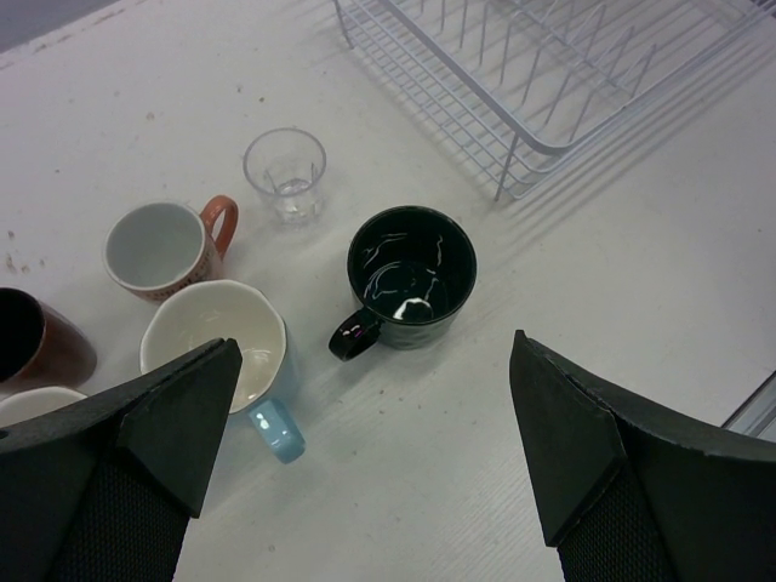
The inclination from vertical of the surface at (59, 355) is 4°.
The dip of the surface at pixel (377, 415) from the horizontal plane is 0°.
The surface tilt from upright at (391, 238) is 6°.
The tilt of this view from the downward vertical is 20°.
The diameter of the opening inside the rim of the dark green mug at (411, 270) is 8.2 centimeters.
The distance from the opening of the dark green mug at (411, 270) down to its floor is 8.1 centimeters.
